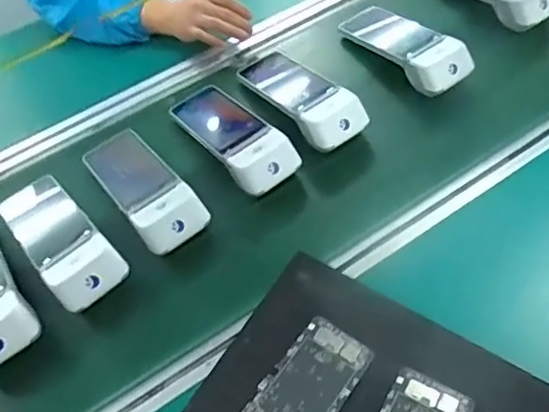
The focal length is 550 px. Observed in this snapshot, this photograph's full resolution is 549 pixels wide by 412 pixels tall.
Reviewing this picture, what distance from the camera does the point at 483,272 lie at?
61.2cm

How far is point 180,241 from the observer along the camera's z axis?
67.2cm

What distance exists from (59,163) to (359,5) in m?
0.542

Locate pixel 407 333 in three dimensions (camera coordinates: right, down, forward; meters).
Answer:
(0.126, 0.121, 0.513)

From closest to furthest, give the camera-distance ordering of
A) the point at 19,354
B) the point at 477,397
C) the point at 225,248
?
the point at 477,397 < the point at 19,354 < the point at 225,248

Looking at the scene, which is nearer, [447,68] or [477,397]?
[477,397]

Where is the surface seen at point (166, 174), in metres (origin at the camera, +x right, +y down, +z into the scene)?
(-0.135, -0.039, 0.713)

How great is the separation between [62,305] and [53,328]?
0.089 ft

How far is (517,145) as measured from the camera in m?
0.716

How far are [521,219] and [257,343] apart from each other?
0.355 metres

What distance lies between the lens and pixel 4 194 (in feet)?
2.562

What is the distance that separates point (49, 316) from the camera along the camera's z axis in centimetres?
63.3

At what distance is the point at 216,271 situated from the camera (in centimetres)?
70.5

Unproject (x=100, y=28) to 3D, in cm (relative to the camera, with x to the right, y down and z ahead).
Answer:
(-28.5, -29.2, 94.6)

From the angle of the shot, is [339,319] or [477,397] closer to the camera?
[477,397]

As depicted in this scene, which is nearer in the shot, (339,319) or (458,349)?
(458,349)

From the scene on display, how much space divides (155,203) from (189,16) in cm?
36.0

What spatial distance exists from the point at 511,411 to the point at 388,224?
0.265 metres

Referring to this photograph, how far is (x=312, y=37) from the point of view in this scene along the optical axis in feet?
2.953

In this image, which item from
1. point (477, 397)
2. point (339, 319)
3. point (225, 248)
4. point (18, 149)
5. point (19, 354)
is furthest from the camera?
point (18, 149)

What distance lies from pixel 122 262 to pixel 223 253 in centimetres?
12.2

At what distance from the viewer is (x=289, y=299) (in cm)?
56.2

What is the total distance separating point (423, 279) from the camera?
1.995 ft
